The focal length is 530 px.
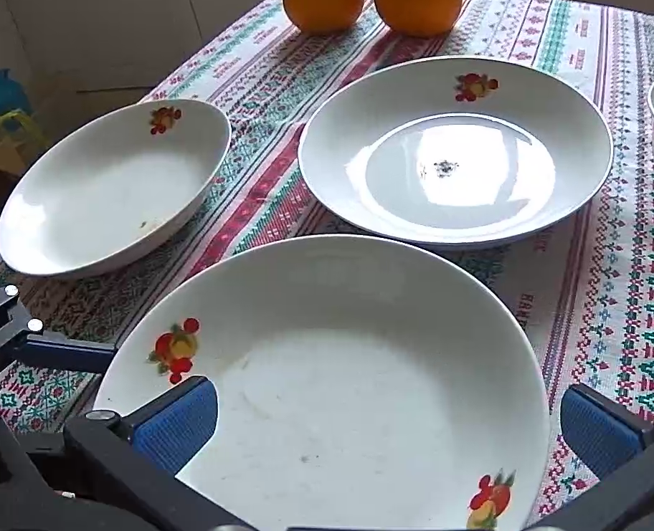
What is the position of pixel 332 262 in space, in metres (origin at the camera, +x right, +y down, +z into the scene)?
(0.002, -0.001, 0.244)

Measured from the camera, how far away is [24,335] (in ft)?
0.753

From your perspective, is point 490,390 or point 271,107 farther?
point 271,107

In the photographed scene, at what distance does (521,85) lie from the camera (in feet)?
1.065

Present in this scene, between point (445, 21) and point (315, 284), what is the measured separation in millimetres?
307

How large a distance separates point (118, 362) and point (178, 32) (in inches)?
54.38

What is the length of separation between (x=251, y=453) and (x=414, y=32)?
0.381m

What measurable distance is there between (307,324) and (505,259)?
0.105 meters

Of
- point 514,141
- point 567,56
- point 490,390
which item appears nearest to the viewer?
point 490,390

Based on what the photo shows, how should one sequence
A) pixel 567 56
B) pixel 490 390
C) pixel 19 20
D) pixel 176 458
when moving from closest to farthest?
1. pixel 176 458
2. pixel 490 390
3. pixel 567 56
4. pixel 19 20

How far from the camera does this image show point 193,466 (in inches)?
8.42

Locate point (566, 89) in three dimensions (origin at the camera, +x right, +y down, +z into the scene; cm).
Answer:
(14.9, -11.2, 30.1)

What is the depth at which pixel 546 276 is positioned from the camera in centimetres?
24.8

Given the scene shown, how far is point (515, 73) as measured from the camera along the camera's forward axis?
327 millimetres

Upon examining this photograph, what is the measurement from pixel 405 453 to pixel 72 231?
27.1 cm

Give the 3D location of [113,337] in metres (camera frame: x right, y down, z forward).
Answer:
(-0.119, 0.039, 0.278)

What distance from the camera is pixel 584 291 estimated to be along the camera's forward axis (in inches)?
9.31

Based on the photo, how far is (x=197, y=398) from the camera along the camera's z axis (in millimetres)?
123

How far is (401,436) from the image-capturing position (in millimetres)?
203

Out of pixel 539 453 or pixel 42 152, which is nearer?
pixel 539 453

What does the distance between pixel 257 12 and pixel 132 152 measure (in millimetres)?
273

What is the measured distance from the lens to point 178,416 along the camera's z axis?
4.49 inches
